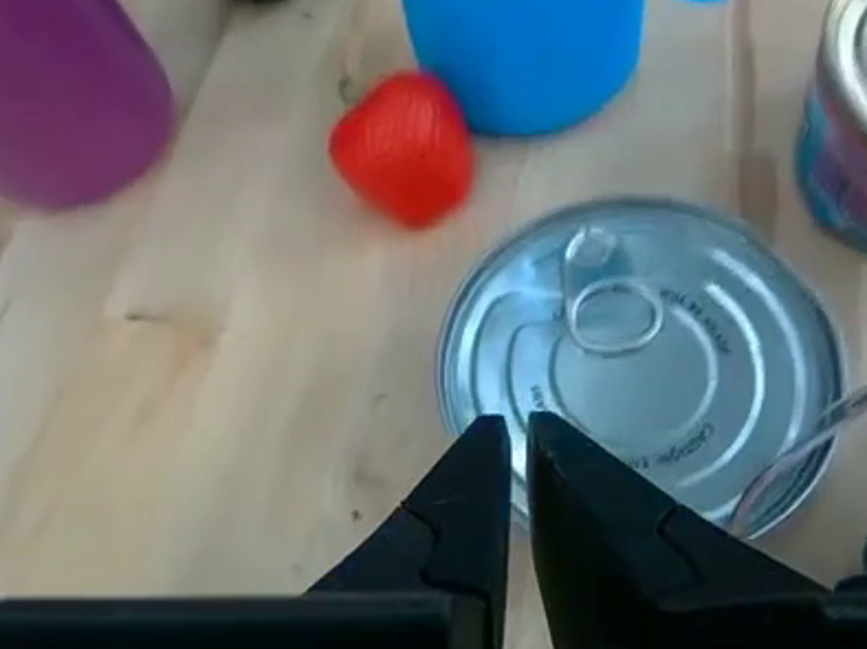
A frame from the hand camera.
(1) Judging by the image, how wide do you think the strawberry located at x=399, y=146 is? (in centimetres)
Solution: 4.0 cm.
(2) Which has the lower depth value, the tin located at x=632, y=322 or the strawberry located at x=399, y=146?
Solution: The tin.
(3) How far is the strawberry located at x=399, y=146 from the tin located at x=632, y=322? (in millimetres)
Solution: 83 mm.
